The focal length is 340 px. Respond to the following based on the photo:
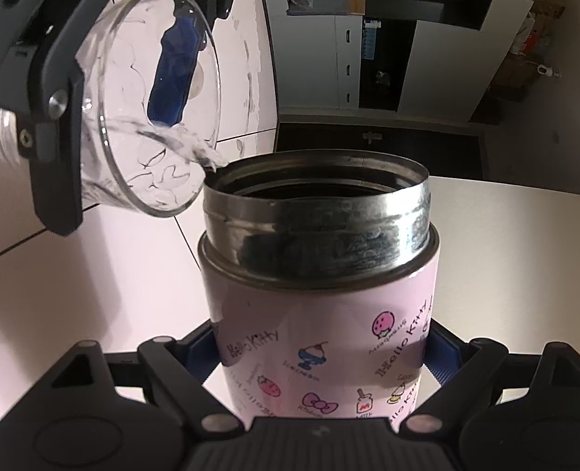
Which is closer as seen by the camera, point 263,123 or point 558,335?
point 263,123

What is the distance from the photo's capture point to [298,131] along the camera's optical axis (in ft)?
10.215

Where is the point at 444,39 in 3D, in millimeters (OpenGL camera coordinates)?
(1023, 1350, -1932)

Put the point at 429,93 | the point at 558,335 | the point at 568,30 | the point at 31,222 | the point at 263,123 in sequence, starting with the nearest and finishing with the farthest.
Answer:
the point at 31,222
the point at 263,123
the point at 558,335
the point at 568,30
the point at 429,93

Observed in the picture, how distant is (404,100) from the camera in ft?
8.973

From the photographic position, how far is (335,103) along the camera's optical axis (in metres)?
2.855

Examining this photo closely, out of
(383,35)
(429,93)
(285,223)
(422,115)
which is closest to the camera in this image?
(285,223)

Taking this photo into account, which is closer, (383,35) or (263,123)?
(263,123)

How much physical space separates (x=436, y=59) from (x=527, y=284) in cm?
176.1

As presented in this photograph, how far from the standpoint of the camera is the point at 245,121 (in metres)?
0.454

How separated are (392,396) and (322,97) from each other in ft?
9.747

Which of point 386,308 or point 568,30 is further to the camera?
point 568,30

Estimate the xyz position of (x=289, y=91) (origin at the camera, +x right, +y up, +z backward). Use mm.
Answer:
(-24, 1197, -2721)

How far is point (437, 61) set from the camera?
2.154m

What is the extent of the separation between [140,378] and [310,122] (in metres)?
3.189

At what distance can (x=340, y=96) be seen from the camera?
2.760 metres

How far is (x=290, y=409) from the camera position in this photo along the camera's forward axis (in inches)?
3.80

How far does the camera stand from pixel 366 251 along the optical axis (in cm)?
8.2

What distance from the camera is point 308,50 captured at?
2229mm

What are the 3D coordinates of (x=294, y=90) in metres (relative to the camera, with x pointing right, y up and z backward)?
(0.022, 1.196, -2.699)

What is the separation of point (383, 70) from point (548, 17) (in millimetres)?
1494

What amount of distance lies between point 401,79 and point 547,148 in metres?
1.289

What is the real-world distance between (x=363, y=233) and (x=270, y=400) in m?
0.059
